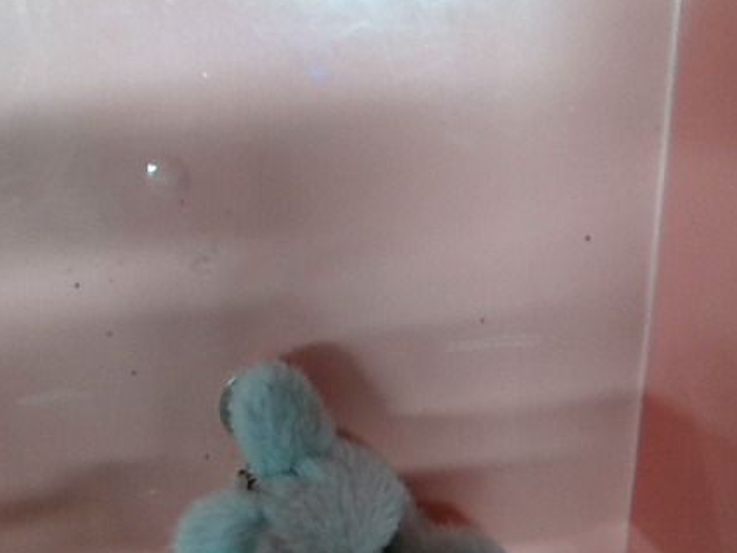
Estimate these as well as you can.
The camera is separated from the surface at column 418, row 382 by 16.5 cm.
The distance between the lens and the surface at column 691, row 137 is 13.9 cm.
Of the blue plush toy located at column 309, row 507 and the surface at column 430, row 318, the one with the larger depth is the surface at column 430, row 318.
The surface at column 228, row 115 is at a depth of 14.4 cm.
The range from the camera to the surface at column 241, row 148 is 14.7 cm.
